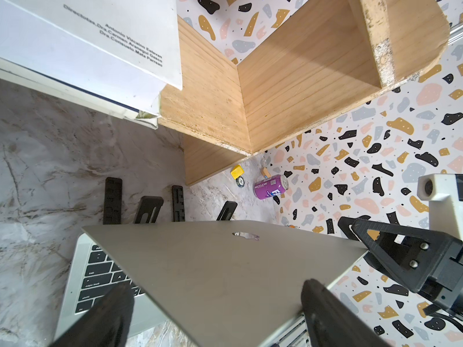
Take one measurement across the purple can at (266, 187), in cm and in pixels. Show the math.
Physical size ≈ 11.8 cm
Edge pixels: (254, 192), (287, 181)
Size in pixels = √((287 − 254)² + (192 − 181)²) = 35 px
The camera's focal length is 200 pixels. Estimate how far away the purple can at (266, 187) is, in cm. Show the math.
Depth = focal length × physical size ÷ size in pixels = 200 × 11.8 ÷ 35 = 67.4 cm
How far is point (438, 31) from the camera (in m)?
0.215
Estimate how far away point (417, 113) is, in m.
0.611
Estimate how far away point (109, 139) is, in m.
0.399
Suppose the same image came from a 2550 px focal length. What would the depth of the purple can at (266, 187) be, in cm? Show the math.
Depth = focal length × physical size ÷ size in pixels = 2550 × 11.8 ÷ 35 = 859.7 cm
